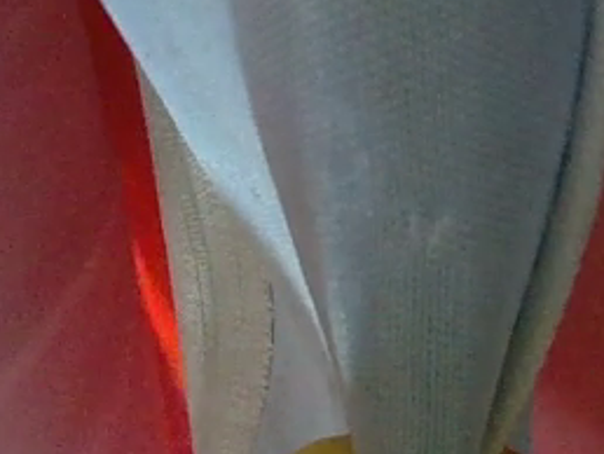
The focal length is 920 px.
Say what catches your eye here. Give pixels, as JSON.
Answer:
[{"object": "pencil case", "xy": [357, 24]}]

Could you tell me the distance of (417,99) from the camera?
0.240 feet

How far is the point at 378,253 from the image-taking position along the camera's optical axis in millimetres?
75

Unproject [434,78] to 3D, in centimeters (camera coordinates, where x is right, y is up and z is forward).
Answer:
(1.1, 1.2, 7.3)

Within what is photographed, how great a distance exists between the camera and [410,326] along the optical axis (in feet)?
0.242

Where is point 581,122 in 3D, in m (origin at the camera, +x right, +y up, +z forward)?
(0.024, 0.009, 0.076)

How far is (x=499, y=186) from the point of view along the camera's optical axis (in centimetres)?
7.4

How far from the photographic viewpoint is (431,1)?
0.238 ft

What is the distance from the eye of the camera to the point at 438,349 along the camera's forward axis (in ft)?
0.242

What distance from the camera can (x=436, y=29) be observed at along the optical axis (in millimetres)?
73

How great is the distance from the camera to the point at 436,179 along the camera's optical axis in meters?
0.073
